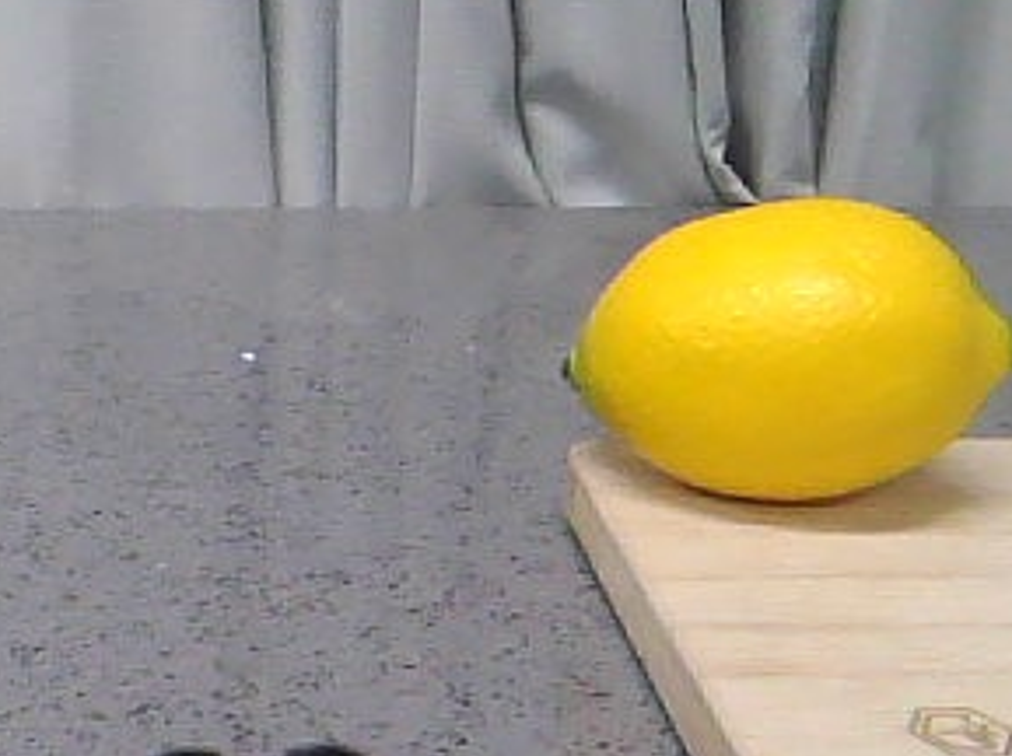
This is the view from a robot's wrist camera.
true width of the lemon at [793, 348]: 8 centimetres
